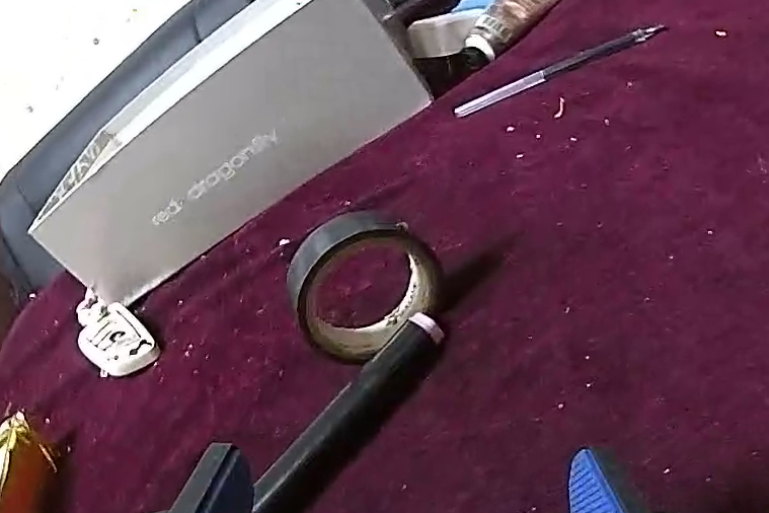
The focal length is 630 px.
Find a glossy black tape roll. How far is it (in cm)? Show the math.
Location: (357, 231)
Edge pixels: (299, 324), (421, 239)
Apparent span = sqrt((421 - 299)**2 + (324 - 239)**2) = 149 px
True span ~ 5.5 cm
Depth = focal length * true span / apparent span = 630 * 5.5 / 149 = 23.3 cm
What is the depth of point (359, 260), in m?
0.31
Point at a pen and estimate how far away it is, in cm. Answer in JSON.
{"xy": [632, 39], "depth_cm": 29.5}
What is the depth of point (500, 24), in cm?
36.2
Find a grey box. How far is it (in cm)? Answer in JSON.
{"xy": [306, 75], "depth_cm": 35.0}
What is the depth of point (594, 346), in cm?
19.7
